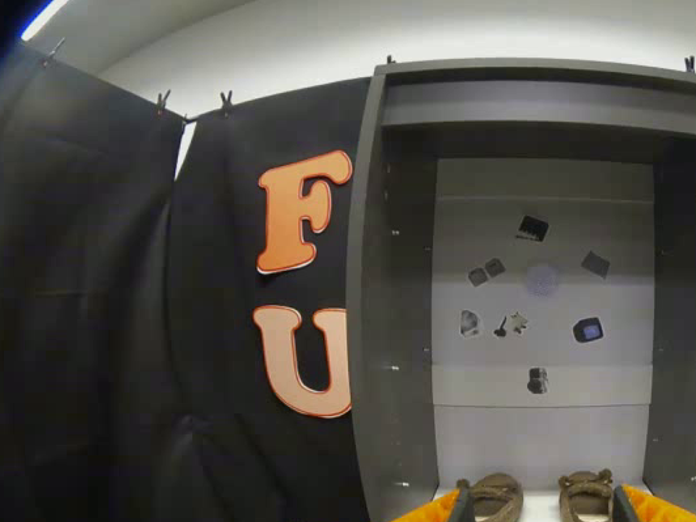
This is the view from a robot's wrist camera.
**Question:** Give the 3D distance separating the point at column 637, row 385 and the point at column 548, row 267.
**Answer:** Looks like 25 cm.

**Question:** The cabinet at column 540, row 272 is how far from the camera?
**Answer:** 60 cm from the camera.

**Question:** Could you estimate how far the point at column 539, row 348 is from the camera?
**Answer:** Around 57 cm.

